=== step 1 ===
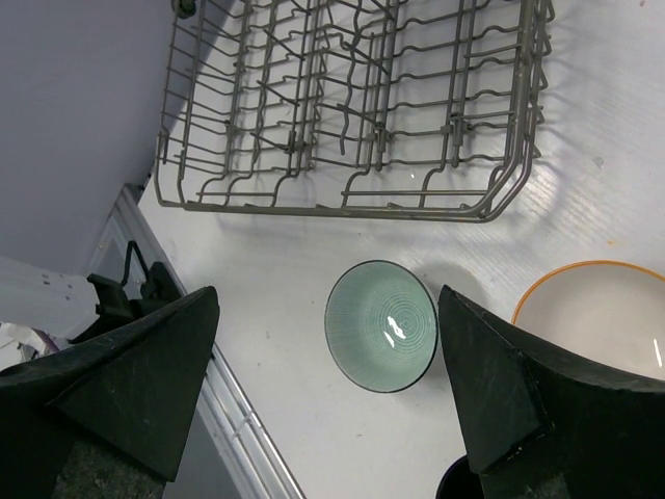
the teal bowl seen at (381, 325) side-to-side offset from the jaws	right by 44 millimetres
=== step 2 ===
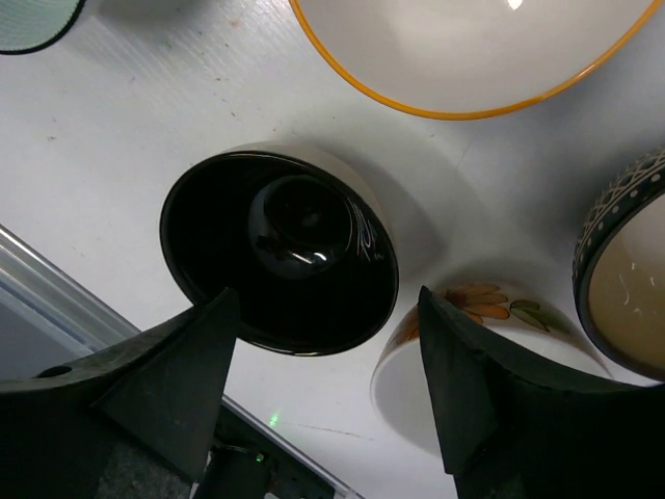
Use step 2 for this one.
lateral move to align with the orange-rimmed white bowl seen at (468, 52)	right by 54 millimetres
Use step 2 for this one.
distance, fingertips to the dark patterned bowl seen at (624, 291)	141 millimetres
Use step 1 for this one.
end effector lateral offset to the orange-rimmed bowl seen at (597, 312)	right by 198 millimetres
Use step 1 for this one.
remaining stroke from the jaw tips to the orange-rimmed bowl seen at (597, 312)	78 millimetres
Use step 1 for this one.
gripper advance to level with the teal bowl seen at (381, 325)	115 millimetres
